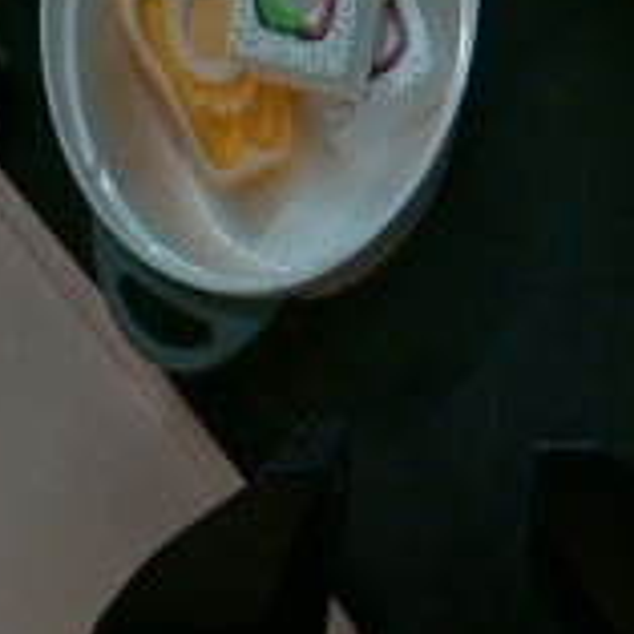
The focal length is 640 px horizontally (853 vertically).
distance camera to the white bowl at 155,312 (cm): 19.7
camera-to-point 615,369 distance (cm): 20.5
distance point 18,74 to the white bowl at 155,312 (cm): 13.1
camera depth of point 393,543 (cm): 21.9
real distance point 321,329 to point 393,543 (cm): 6.4
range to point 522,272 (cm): 21.7
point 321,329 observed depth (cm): 23.5
